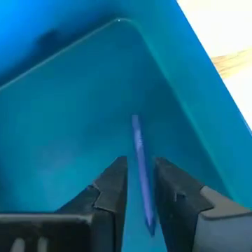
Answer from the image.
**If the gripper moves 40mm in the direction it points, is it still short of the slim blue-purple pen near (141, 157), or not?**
Yes

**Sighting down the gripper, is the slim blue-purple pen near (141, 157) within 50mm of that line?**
Yes

